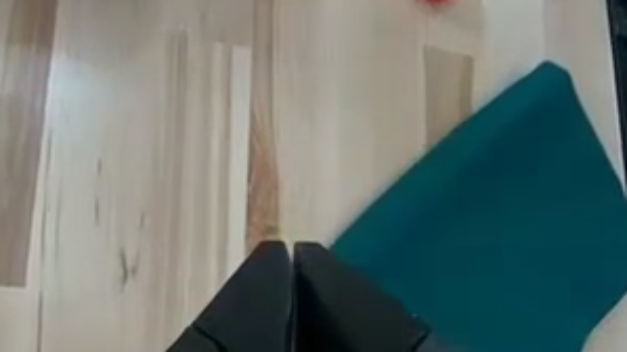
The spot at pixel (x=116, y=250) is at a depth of 26.5 cm.
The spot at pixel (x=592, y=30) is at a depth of 41.8 cm.
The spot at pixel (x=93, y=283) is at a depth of 25.8 cm.
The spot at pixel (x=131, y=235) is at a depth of 26.9 cm.
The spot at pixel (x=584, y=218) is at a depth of 36.9 cm.
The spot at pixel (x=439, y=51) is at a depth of 36.2 cm.
